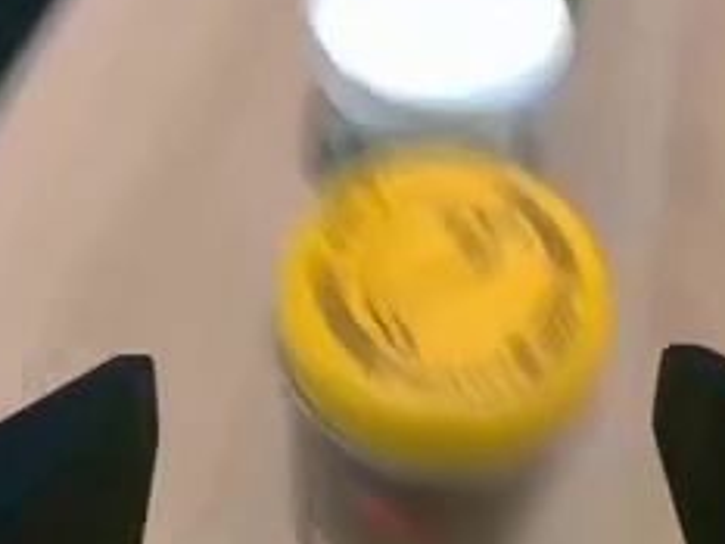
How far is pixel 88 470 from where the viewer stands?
0.08m

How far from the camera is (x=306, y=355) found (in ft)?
0.48

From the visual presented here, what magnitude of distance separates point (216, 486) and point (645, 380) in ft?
0.79

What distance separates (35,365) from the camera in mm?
263

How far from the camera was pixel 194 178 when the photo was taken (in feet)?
0.97

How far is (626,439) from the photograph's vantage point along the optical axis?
1.362 feet

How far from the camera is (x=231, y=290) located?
277 mm

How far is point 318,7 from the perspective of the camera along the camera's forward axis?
0.585 feet

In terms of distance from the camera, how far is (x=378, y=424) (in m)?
0.14

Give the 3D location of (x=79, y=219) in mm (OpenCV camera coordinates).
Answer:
(-81, -15, 285)

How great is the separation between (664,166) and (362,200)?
371 millimetres

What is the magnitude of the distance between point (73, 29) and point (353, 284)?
0.696ft

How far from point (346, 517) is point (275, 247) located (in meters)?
0.12

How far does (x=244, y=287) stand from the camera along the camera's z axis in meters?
0.28

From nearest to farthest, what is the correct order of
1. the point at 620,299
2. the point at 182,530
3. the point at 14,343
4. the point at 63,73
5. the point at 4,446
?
the point at 4,446
the point at 182,530
the point at 14,343
the point at 63,73
the point at 620,299

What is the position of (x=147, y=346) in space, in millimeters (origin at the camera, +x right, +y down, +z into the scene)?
(-57, 20, 266)

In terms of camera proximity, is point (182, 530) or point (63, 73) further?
point (63, 73)

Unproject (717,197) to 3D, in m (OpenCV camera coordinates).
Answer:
(0.168, -0.036, 0.484)

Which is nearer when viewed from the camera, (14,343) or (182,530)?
(182,530)

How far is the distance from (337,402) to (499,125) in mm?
57

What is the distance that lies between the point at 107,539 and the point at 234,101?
23.8cm

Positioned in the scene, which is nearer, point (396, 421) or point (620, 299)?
point (396, 421)

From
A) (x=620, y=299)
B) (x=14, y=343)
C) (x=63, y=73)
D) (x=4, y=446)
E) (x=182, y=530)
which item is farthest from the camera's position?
(x=620, y=299)
